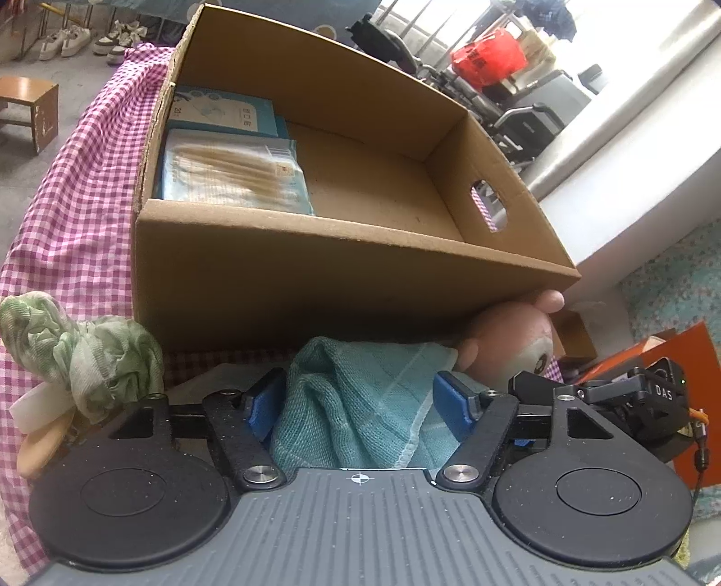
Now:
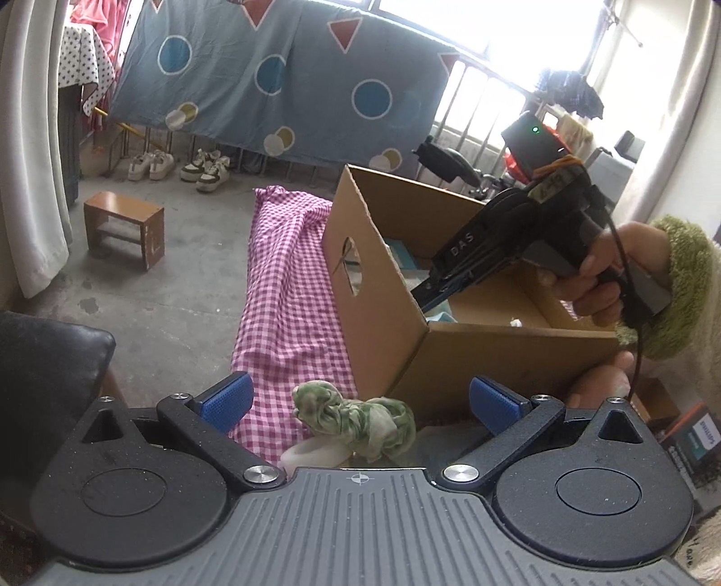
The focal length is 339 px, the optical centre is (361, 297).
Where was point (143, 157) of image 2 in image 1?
[57, 35]
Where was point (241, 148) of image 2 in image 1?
[162, 17]
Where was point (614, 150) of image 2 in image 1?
[577, 77]
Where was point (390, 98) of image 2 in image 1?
out of view
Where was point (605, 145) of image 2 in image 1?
[568, 70]
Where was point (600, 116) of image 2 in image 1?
[569, 39]
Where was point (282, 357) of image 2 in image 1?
[52, 254]
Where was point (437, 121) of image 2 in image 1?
[384, 5]
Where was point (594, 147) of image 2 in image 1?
[554, 68]
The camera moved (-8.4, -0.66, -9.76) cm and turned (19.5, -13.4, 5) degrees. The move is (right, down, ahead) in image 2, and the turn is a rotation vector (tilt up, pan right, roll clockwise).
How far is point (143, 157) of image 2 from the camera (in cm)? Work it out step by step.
Match in image 1: (57, 35)
Lens distortion: too large to triangulate
Depth ≈ 132.1 cm
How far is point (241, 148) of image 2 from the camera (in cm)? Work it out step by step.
Match in image 1: (162, 17)
Lens distortion: too large to triangulate
Depth ≈ 153.9 cm
